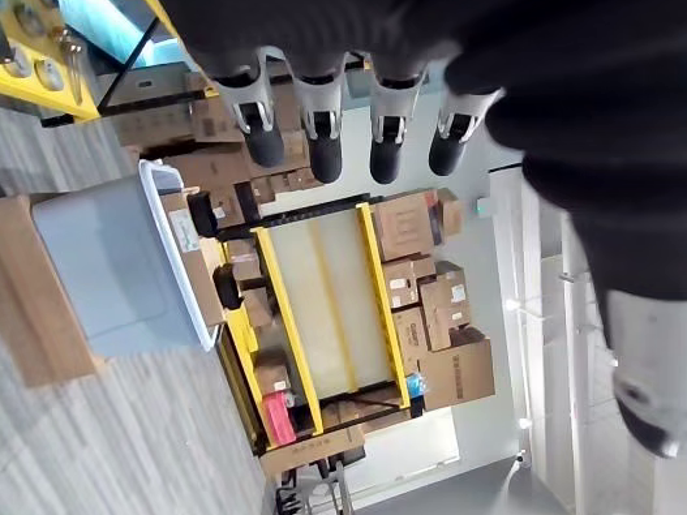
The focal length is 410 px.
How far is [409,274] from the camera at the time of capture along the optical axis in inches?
114.17

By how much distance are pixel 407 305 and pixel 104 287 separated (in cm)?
220.6

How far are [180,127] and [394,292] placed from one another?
1685mm

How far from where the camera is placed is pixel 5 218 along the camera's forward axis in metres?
0.999

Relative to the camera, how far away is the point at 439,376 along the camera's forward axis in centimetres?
314.6

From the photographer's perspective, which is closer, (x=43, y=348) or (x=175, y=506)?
(x=43, y=348)

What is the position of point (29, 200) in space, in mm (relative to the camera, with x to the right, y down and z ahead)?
(-752, -135, 1007)

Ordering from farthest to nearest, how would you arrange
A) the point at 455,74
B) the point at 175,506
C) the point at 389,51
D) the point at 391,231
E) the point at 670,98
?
the point at 391,231, the point at 175,506, the point at 389,51, the point at 455,74, the point at 670,98

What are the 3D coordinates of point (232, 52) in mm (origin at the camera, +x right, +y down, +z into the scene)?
(-26, -48, 100)

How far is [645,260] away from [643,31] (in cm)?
7.4

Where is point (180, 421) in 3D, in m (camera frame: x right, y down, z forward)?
(-0.768, 0.777, 1.888)

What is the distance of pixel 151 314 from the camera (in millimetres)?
1086

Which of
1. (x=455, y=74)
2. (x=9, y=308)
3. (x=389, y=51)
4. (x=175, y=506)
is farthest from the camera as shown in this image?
(x=175, y=506)

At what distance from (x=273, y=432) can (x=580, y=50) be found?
3202 mm

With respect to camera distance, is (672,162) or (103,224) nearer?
(672,162)

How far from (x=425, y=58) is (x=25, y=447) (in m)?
1.265

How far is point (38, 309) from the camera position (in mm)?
1039

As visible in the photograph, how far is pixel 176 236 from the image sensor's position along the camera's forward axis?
1.105 meters

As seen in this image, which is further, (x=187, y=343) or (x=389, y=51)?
(x=187, y=343)

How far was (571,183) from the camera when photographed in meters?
0.083

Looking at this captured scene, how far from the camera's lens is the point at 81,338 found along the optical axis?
1057mm

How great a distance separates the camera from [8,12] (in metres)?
1.061
